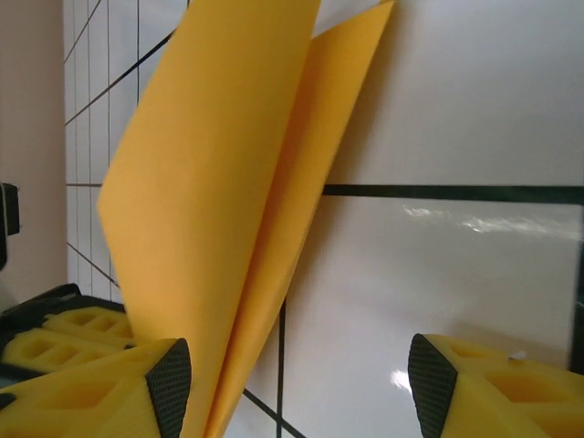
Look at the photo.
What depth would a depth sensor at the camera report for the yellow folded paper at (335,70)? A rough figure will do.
11cm

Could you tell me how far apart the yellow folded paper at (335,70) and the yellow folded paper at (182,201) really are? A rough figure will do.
6cm

